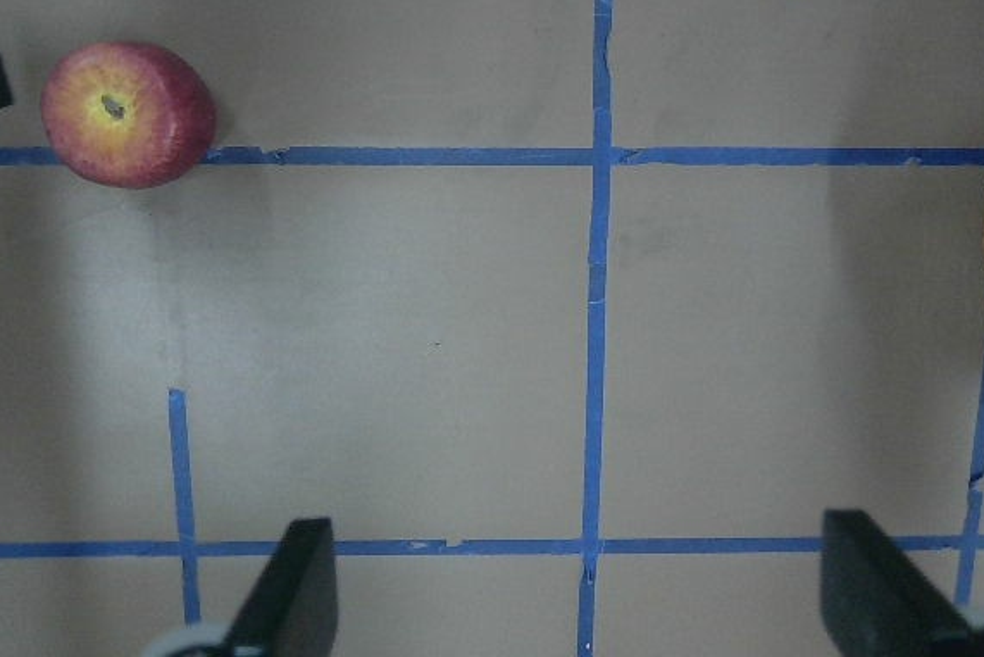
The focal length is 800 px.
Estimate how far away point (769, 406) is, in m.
0.478
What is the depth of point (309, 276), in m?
0.457
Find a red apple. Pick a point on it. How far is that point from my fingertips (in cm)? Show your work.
Where the fingertips would meet: at (572, 532), depth ≈ 16.0 cm
Red apple: at (128, 112), depth ≈ 37.7 cm
Ahead = object depth - fingertip depth = 37.7 - 16.0 = 21.7 cm
Right of the fingertips ≈ -19.3 cm
Down from the fingertips ≈ -11.9 cm
Distance = √(ahead² + right² + down²) = √(21.7² + (-19.3)² + (-11.9)²) = 31.4 cm
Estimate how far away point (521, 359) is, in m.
0.469
